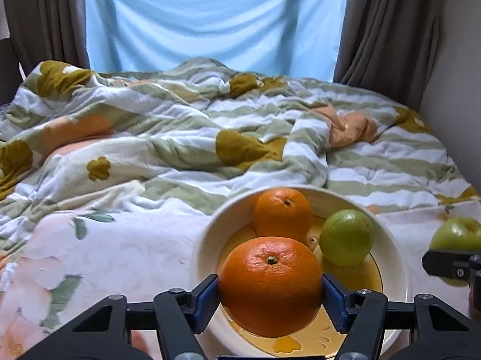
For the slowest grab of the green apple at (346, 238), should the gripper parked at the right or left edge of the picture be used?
left
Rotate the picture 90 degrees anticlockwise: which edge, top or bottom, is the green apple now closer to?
top
